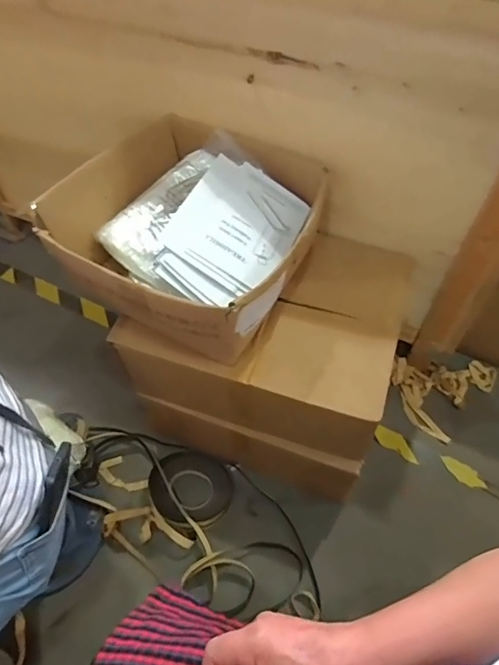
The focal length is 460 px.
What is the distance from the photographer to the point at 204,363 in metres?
0.736

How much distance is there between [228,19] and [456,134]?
1.225ft

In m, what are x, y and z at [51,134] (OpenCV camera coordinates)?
(-0.507, -0.505, 1.184)

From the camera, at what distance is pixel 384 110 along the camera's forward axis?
0.697m

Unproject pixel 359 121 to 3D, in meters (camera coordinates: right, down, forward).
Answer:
(0.171, -0.328, 0.721)

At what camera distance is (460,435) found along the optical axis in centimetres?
101.4

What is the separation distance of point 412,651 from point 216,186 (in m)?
0.651

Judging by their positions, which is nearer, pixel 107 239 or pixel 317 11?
pixel 317 11

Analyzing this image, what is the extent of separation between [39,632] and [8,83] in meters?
1.136

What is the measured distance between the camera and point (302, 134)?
0.770 m

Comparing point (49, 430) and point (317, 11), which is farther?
point (49, 430)

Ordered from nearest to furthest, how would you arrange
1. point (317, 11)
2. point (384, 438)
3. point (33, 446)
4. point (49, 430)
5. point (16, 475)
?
1. point (16, 475)
2. point (33, 446)
3. point (317, 11)
4. point (49, 430)
5. point (384, 438)

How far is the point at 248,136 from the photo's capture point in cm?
81.1

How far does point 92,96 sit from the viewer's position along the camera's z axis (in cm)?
106.3

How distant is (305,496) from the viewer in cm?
90.9

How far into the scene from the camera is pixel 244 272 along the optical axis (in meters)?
0.713

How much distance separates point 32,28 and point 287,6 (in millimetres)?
587

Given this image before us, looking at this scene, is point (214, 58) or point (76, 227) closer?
point (214, 58)

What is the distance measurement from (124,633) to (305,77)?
755 mm

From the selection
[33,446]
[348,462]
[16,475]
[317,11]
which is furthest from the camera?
[348,462]

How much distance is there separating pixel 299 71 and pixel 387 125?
15.7 centimetres

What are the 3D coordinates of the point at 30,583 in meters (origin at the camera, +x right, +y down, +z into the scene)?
(-0.249, 0.284, 0.526)

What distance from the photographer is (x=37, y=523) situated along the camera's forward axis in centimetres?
51.6
